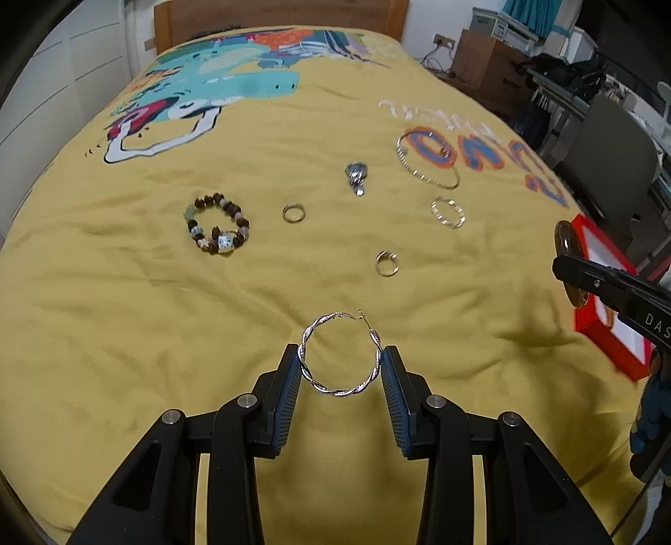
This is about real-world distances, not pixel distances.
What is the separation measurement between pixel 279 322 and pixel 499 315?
17.9 centimetres

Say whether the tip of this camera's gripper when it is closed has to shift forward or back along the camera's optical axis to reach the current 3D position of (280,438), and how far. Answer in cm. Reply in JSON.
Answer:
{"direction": "back", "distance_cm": 6.4}

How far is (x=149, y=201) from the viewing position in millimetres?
212

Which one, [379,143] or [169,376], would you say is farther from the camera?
[379,143]

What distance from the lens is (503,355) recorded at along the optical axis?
6.89 inches

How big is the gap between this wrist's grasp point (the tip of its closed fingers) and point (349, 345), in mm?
38

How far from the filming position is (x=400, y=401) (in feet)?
0.257

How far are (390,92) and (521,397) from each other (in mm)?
616

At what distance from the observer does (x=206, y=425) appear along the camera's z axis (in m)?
0.065

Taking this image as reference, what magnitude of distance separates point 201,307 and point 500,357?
0.770 ft

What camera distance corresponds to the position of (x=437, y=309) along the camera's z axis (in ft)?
0.613

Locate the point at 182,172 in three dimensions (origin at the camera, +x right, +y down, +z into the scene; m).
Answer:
(-0.186, -0.133, 0.239)

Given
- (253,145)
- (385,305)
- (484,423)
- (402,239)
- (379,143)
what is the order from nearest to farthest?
(484,423) → (385,305) → (402,239) → (253,145) → (379,143)

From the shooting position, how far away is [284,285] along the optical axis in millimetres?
185

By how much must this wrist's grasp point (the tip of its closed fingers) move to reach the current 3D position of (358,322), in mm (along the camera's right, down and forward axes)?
(12, -10, 46)

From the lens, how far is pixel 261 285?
0.601ft

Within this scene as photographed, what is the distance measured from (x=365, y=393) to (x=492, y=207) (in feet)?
0.867

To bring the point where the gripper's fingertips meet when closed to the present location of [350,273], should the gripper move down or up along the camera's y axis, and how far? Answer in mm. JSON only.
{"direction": "up", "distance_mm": 44}

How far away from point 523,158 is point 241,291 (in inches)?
22.16

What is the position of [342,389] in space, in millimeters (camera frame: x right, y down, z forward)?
(1, 64, 152)

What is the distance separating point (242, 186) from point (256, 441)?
235 mm

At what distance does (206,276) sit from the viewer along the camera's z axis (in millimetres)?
181

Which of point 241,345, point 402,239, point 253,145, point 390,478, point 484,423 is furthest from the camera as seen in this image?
point 253,145

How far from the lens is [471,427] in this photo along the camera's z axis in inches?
2.52

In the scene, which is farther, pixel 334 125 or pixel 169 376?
pixel 334 125

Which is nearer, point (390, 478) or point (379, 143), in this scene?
point (390, 478)

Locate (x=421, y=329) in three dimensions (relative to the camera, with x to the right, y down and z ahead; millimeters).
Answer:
(58, 32, 178)
